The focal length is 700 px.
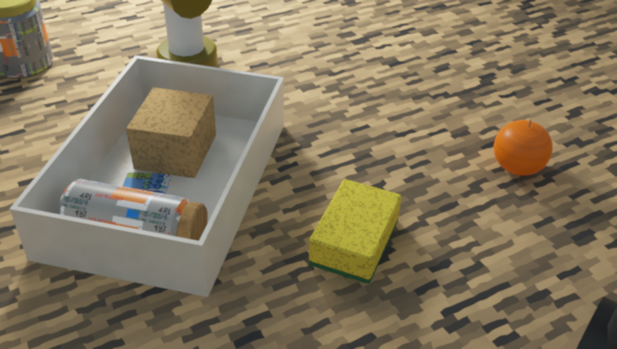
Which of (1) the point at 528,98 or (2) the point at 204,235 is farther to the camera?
(1) the point at 528,98

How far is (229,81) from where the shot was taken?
89.6 centimetres

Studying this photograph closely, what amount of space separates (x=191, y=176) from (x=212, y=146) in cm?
6.6

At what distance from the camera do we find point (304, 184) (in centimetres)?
83.8

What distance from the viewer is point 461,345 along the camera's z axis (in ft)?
2.185

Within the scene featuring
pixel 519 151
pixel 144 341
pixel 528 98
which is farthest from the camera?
pixel 528 98

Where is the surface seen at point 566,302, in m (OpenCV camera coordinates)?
(0.262, 0.130, 0.709)

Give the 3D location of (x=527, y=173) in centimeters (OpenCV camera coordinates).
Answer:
(26.3, -0.1, 83.7)

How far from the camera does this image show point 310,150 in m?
0.887

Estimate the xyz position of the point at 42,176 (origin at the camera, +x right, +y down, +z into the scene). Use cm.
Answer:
(-27.7, 0.2, 72.8)

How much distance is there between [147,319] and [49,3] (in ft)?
2.332

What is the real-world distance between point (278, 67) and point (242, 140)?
0.185 metres

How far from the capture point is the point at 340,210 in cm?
74.7

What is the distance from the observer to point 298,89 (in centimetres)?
99.2

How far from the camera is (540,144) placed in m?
0.818

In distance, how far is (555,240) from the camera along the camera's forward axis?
30.54 inches

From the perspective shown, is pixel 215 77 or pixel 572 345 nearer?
pixel 572 345

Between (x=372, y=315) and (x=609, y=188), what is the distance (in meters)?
0.358

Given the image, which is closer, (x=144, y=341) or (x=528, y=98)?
(x=144, y=341)

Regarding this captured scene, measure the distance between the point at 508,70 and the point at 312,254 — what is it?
0.493 metres

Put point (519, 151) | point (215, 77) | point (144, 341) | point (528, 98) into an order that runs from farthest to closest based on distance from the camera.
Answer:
point (528, 98) > point (215, 77) > point (519, 151) > point (144, 341)

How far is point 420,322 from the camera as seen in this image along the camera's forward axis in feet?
2.250

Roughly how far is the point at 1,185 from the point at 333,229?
0.405 meters
